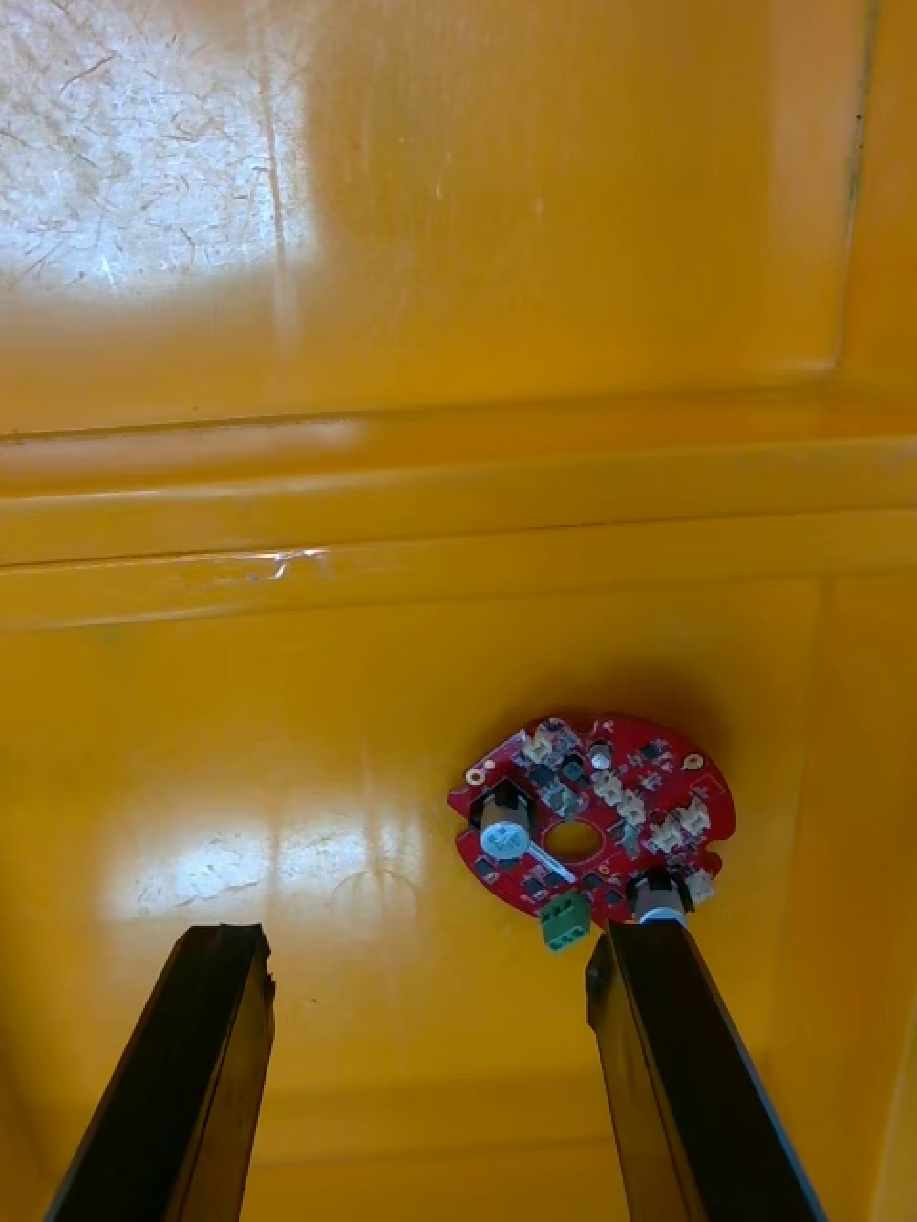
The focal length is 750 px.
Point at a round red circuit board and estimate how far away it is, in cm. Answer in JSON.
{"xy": [593, 837], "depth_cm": 25.9}
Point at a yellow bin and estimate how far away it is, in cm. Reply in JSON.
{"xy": [287, 766], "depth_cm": 24.9}
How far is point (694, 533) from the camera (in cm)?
16.1
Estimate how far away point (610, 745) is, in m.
0.233
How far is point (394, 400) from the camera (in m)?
0.211
